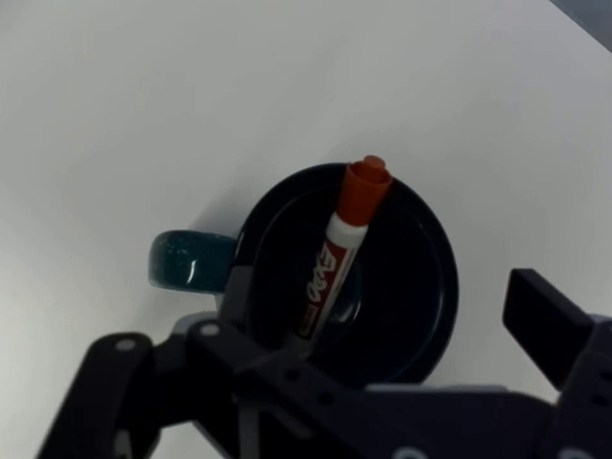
the spot at pixel (312, 335) depth: 23 centimeters
the marker at (334, 261) observed depth: 21 centimeters
the spot at pixel (162, 36) camera range: 28 centimeters
more distant of the spot at pixel (550, 185) / the spot at pixel (252, 84): The spot at pixel (550, 185)
range to the spot at pixel (81, 373): 10 centimeters
farther target (the spot at pixel (360, 85), the spot at pixel (455, 422)): The spot at pixel (360, 85)
